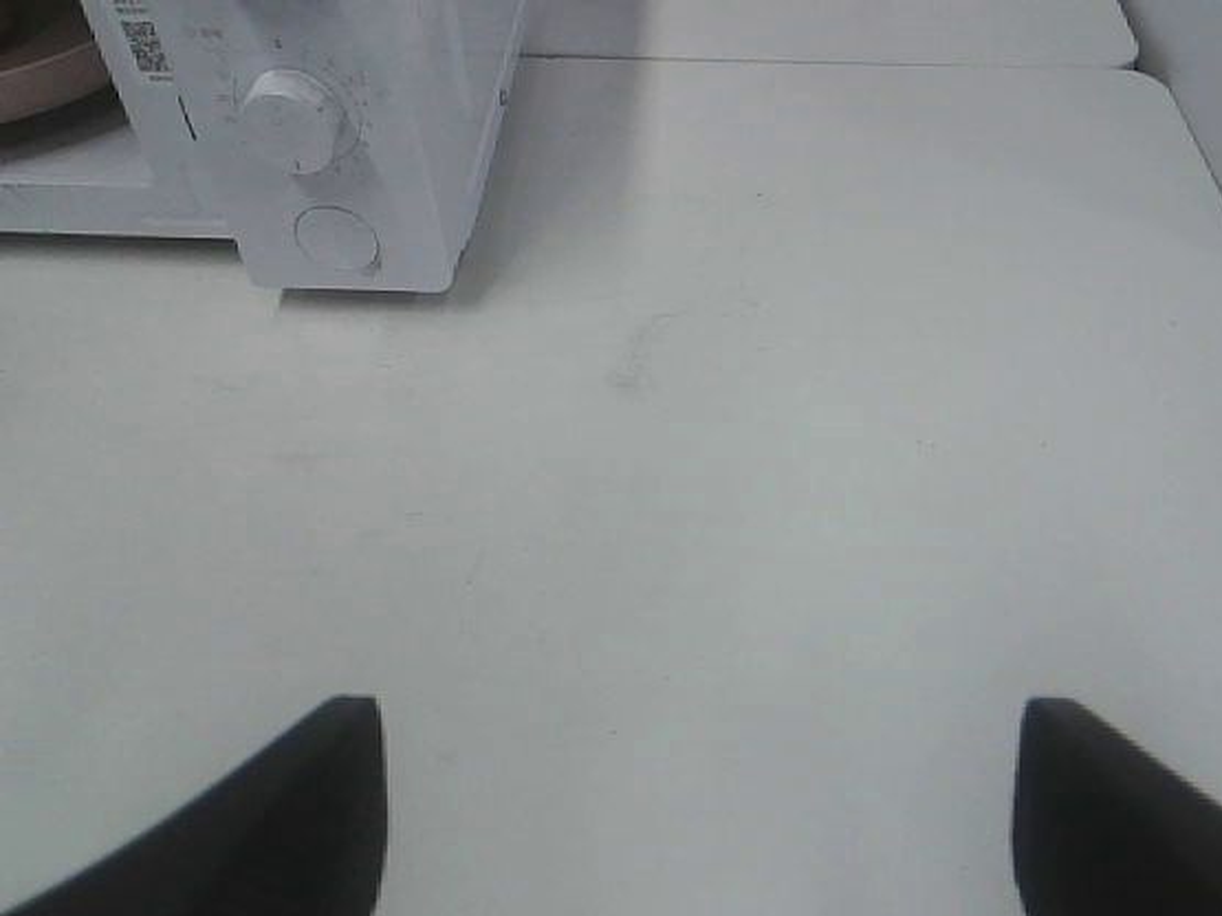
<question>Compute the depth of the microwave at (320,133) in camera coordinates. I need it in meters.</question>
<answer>I'd estimate 0.433 meters.</answer>
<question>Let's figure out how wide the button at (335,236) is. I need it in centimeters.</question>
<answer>3.5 centimeters wide.</answer>
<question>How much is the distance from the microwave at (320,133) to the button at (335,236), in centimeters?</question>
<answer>Somewhere around 6.4 centimeters.</answer>
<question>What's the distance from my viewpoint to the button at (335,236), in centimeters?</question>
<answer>It's roughly 48.9 centimeters from the lens.</answer>
